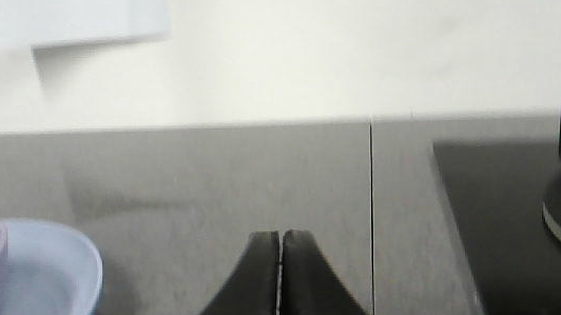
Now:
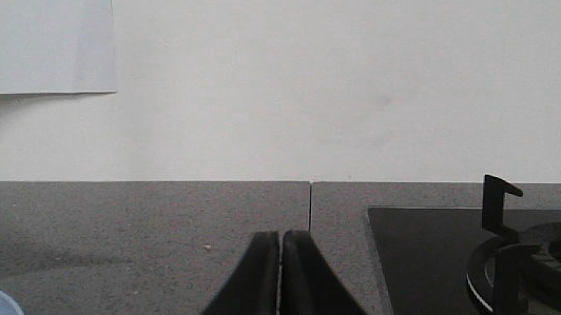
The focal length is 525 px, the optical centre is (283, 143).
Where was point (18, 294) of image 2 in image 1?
[93, 235]
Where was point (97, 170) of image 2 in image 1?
[158, 116]
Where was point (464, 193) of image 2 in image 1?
[538, 125]
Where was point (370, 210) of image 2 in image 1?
[435, 146]
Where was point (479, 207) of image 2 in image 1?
[554, 139]
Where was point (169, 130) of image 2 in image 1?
[225, 73]
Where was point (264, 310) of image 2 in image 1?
on the gripper
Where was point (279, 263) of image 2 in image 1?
on the gripper
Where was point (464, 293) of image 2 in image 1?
[540, 228]
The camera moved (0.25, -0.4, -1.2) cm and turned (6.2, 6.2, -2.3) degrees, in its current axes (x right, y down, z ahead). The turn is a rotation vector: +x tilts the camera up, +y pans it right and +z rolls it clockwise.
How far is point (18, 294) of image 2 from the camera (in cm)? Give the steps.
Same point in image 1: (93, 235)
Lens distortion: small
Without the rotation = (93, 235) rotated by (-6.2, -6.2, 2.3) degrees = (15, 291)
Shift in x = 15 − 18 = -3 px, too small to triangulate
Depth ≈ 41.5 cm
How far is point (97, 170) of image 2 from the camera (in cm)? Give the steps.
Same point in image 1: (158, 116)
Lens distortion: small
Without the rotation = (158, 116) rotated by (-6.2, -6.2, 2.3) degrees = (96, 167)
Shift in y = 167 − 170 = -3 px, too small to triangulate
Depth ≈ 67.9 cm
